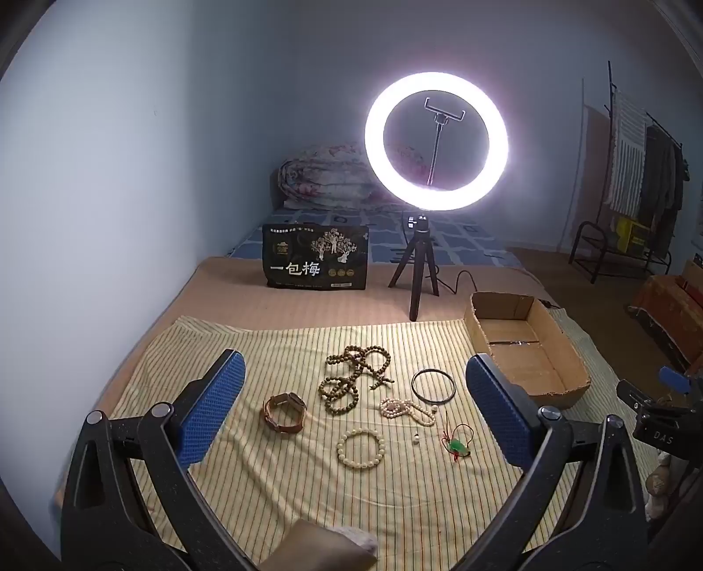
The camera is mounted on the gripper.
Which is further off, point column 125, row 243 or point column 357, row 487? point column 125, row 243
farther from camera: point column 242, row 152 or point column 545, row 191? point column 545, row 191
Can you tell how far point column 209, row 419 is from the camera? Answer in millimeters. 75 millimeters
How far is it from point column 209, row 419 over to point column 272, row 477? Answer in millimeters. 258 millimeters
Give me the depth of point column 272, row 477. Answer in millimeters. 246 millimeters
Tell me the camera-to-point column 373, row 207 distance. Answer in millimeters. 1287 millimeters
